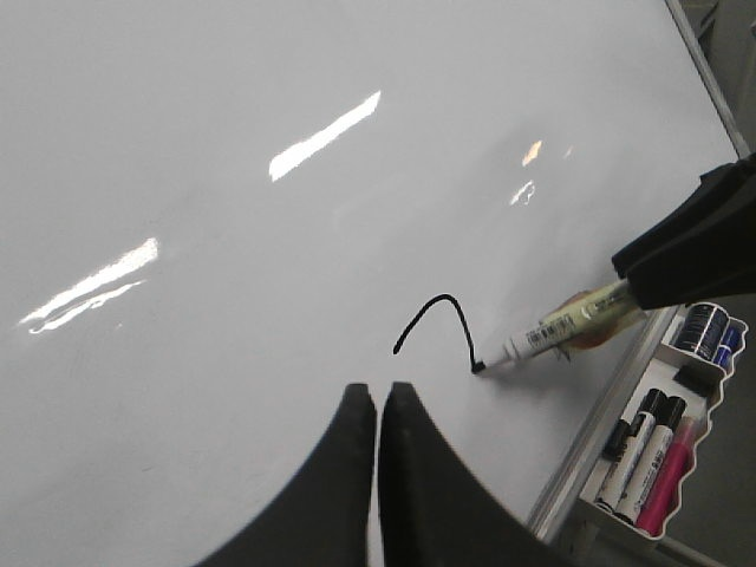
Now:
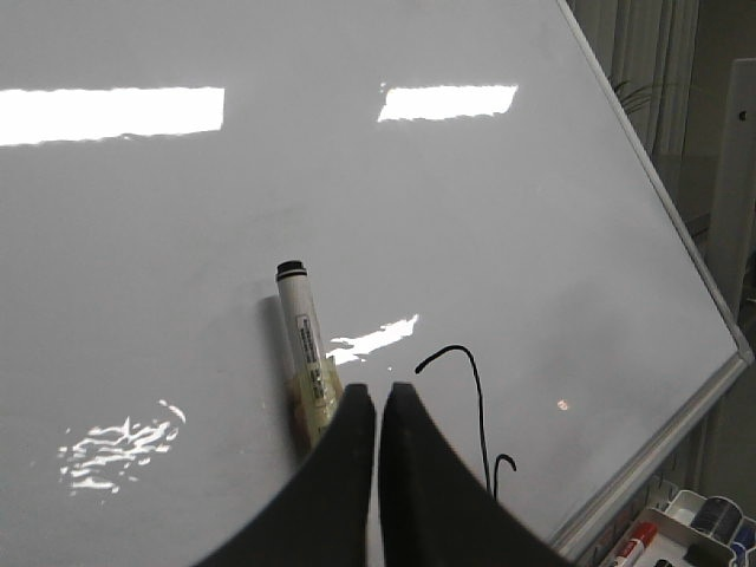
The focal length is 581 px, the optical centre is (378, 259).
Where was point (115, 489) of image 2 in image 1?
out of view
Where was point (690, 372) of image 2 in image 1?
hidden
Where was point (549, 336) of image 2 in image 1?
[541, 232]
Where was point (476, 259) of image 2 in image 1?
[446, 164]
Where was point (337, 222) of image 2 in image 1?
[251, 184]
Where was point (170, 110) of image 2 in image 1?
out of view
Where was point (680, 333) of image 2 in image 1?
[681, 164]
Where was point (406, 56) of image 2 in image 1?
out of view
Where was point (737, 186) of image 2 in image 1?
out of view
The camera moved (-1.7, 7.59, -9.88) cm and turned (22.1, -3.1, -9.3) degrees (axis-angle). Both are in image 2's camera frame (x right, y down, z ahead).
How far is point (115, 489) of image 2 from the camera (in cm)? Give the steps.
In image 1: out of view, so can't triangulate
Depth by eye ≈ 22.3 cm
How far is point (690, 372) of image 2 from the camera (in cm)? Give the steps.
In image 1: hidden, so can't triangulate
Depth by eye ≈ 52.7 cm
